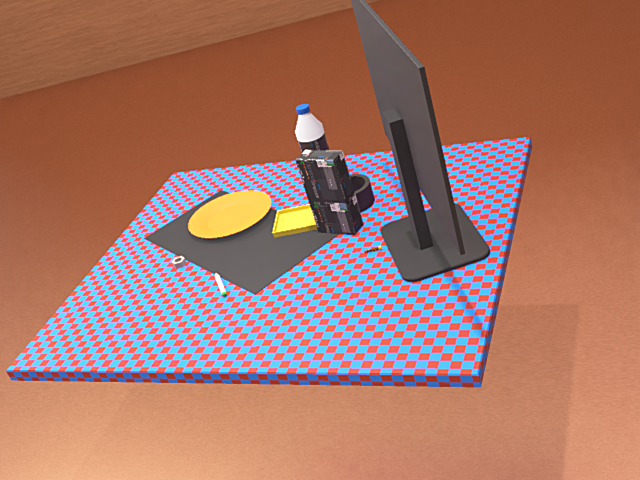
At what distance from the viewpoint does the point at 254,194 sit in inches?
77.77

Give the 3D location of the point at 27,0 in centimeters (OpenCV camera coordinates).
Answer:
(-182.5, -149.4, 526.7)

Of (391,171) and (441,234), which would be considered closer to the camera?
(441,234)

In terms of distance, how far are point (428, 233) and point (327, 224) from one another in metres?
0.249

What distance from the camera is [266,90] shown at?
4.389 metres

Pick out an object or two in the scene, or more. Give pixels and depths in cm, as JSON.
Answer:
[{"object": "monitor", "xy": [415, 160], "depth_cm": 148.5}, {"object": "plate", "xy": [229, 214], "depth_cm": 194.5}]

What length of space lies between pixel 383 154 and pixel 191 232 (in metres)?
0.489

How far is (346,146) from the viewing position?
356.0cm

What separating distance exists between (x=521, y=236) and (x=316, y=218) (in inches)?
43.82

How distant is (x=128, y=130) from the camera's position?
14.583 feet

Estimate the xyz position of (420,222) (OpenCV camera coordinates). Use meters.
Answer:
(0.187, -0.033, 1.569)

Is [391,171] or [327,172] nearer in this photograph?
[327,172]

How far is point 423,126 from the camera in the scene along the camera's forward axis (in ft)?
4.241

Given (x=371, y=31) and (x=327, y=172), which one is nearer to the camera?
(x=371, y=31)

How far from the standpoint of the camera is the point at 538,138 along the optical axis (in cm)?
316.6

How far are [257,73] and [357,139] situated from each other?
1.275 metres

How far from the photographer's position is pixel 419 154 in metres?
1.419

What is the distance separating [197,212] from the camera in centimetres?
197.3
